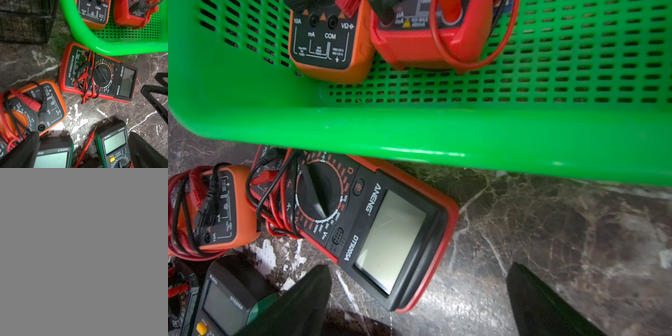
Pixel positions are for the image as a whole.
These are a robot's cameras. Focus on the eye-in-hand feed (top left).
**Question:** What forward advance puts the fingertips level with the leads seen at x=83, y=76?
A) 6 centimeters B) 9 centimeters
**Answer:** B

**Question:** fingertips—the red multimeter seen at x=97, y=72 distance?
A) 12 centimeters B) 7 centimeters
**Answer:** A

**Question:** if the hand moves 11 centimeters straight ahead, does it still fall short of the orange multimeter seen at x=51, y=100
A) Yes B) No
**Answer:** B

